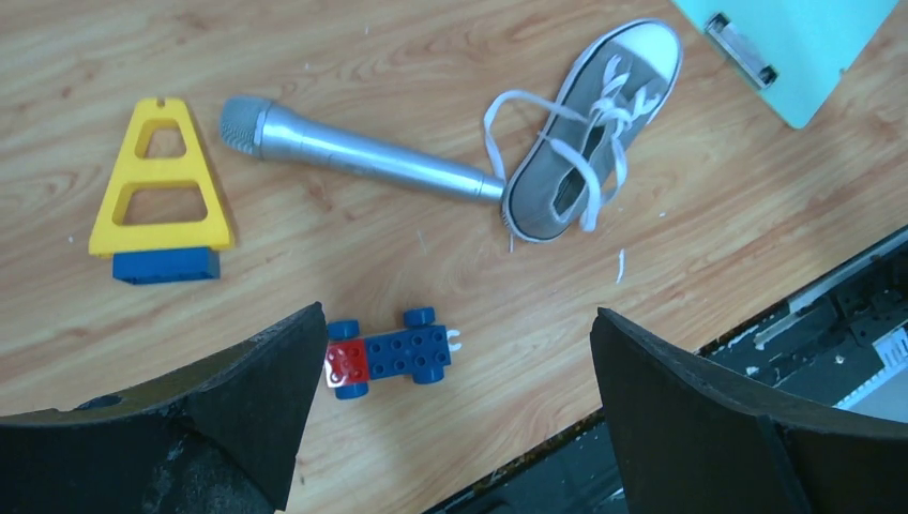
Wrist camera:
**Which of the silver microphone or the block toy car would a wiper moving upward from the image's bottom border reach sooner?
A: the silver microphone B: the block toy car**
B

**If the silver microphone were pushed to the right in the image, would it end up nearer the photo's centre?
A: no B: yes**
B

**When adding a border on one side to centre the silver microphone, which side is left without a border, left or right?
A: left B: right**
B

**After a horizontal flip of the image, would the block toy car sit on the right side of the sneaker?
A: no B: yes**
B

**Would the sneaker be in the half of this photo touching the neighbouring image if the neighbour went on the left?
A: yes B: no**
B

